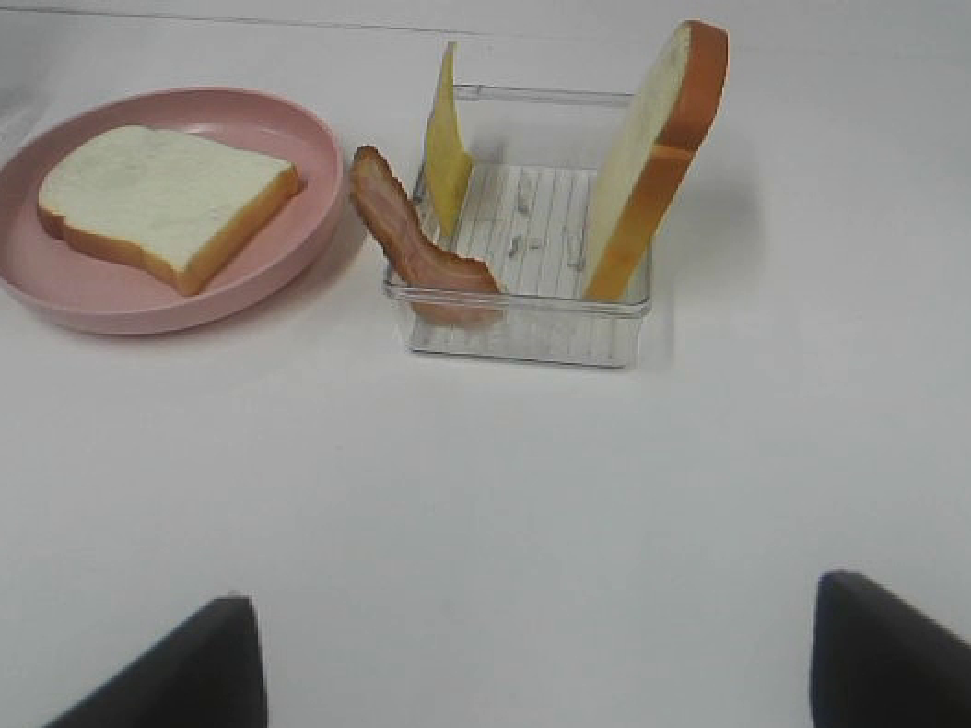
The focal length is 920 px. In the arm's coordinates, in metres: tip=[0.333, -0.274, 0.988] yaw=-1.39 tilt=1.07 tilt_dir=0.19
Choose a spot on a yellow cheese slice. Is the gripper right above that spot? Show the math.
Yellow cheese slice: pixel (446, 161)
Spot straight below the gripper: below the picture
Gap right in the picture ≈ -0.039 m
Gap up in the picture ≈ 0.399 m
Picture right, in the arm's axes = (cos(yaw), sin(yaw)) = (cos(-1.39), sin(-1.39)) = (0.180, -0.984)
Picture up, in the arm's axes = (-sin(yaw), cos(yaw)) = (0.984, 0.180)
Move = gap right × picture right + gap up × picture up = -0.039 × (0.180, -0.984) + 0.399 × (0.984, 0.180) = (0.386, 0.110) m
Target = tip + move = (0.333, -0.274) + (0.386, 0.110) = (0.719, -0.164) m
Distance to move = √(0.386² + 0.110²) = 0.401 m
Lined up (within 0.02 m)? 0.401 ≥ 0.02, so no
